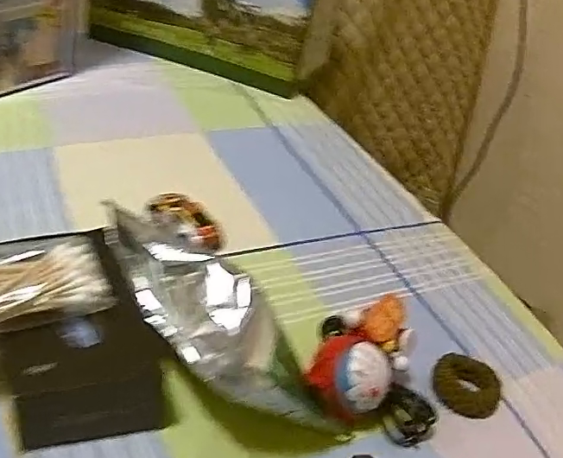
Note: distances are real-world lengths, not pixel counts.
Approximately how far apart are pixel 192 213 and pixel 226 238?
0.035 m

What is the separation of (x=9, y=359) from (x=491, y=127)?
972 mm

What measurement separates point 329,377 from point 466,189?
35.07 inches

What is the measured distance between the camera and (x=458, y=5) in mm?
976

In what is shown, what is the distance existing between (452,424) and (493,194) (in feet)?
2.604

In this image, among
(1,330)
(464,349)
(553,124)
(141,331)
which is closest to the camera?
(1,330)

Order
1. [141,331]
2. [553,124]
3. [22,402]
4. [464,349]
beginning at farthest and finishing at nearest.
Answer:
[553,124] > [464,349] > [141,331] > [22,402]

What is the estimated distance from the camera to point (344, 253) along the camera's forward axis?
500mm

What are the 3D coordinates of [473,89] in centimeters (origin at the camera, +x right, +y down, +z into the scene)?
(33.9, -24.6, 108.0)

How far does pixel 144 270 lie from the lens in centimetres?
36.9

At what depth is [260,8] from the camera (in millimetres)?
660

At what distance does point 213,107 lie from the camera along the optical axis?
657 mm

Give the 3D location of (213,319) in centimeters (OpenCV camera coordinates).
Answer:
(-3.6, 4.9, 34.6)

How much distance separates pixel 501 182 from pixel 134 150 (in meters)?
0.738

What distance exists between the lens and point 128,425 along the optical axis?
31.7cm

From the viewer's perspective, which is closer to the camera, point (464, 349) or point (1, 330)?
point (1, 330)

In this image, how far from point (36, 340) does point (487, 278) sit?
362 mm

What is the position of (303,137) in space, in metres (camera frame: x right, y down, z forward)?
(0.023, -0.091, 0.642)

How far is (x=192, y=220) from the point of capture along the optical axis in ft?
1.501

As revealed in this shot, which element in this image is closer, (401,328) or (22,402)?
(22,402)

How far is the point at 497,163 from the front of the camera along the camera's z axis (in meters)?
1.086

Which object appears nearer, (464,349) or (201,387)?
(201,387)

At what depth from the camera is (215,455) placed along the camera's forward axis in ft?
1.066
